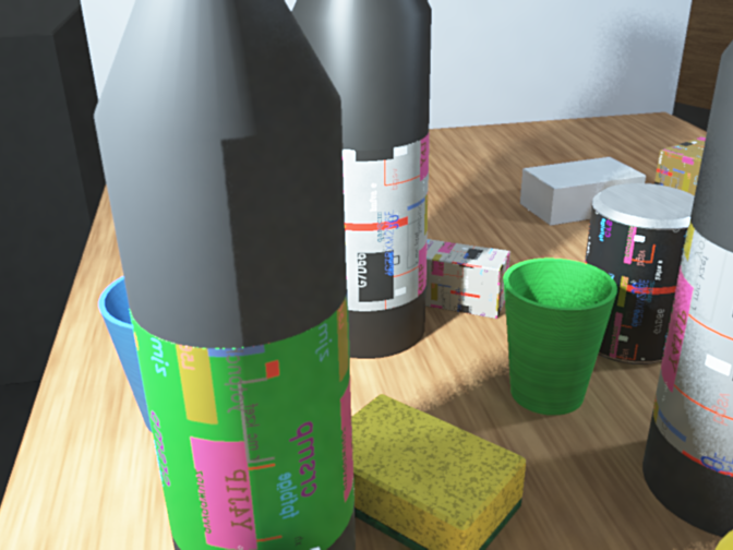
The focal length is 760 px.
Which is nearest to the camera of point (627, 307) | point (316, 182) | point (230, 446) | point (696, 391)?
point (316, 182)

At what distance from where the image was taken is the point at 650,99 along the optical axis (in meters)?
1.091

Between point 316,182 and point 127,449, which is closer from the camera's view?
point 316,182

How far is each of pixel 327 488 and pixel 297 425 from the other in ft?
0.141

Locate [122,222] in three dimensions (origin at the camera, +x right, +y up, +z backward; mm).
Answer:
(-86, 19, -266)

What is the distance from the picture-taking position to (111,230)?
2.474 ft

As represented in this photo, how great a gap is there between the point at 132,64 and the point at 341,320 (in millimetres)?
123

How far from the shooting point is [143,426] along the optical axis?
1.575ft

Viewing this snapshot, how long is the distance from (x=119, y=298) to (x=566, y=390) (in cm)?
28.2

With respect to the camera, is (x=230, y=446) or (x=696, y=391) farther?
(x=696, y=391)

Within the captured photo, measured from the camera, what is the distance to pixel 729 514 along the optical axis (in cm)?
38.4

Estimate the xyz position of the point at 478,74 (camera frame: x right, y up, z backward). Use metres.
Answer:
(0.151, 0.271, -1.026)

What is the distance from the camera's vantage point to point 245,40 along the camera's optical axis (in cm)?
24.1

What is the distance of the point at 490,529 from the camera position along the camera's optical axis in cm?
38.3

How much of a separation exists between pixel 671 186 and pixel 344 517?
20.08 inches

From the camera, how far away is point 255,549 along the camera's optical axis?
0.319m

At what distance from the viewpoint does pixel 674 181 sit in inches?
27.86
